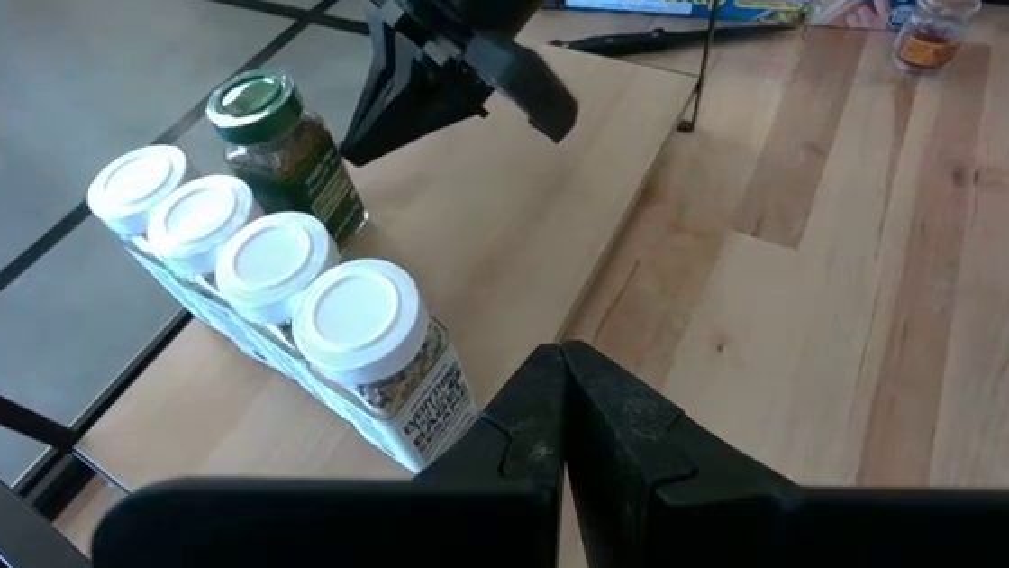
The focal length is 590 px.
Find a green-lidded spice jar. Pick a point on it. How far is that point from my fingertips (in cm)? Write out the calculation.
Where the fingertips would meet: pixel (555, 369), depth ~ 11.0 cm
Green-lidded spice jar: pixel (283, 155), depth ~ 29.0 cm
Ahead = object depth - fingertip depth = 29.0 - 11.0 = 18.0 cm
Right of the fingertips ~ -11.9 cm
Down from the fingertips ~ -7.5 cm
Straight-line distance = sqrt(ahead**2 + right**2 + down**2) = sqrt(18.0**2 + (-11.9)**2 + (-7.5)**2) = 22.8 cm
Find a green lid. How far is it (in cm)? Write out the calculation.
Position in the image: (254, 101)
Edges: (210, 122), (295, 93)
Apparent span = sqrt((295 - 210)**2 + (122 - 93)**2) = 90 px
Real span ~ 4.2 cm
Depth = focal length * real span / apparent span = 590 * 4.2 / 90 = 27.5 cm
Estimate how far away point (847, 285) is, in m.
0.351
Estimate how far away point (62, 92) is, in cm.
212.0
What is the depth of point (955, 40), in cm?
43.1
